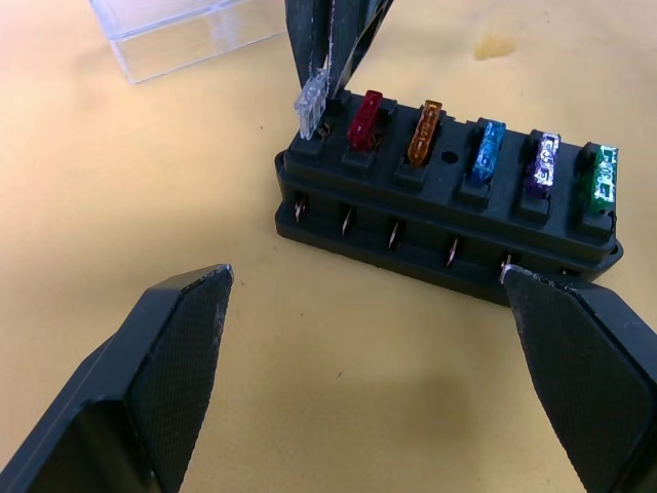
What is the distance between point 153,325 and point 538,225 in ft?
0.321

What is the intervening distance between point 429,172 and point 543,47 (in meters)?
0.124

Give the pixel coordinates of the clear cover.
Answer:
(185, 30)

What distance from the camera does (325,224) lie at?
0.435 ft

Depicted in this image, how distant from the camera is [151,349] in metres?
0.062

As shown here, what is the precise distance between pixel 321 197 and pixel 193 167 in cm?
6.3

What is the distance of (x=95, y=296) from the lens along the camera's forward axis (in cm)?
13.1

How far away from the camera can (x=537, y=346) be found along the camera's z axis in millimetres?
85

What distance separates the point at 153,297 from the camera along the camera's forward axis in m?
0.073

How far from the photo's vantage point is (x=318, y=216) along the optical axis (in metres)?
0.133

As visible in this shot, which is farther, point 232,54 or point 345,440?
point 232,54

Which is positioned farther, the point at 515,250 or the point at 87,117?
the point at 87,117

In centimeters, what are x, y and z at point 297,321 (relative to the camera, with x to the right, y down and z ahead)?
(-1.0, 2.3, 12.4)

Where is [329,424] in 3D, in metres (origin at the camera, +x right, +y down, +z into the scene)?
(0.000, 0.047, 0.107)

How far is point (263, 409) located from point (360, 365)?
0.096 feet

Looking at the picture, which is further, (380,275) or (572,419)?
(380,275)

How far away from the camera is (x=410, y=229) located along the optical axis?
0.123m

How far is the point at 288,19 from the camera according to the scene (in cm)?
11.2
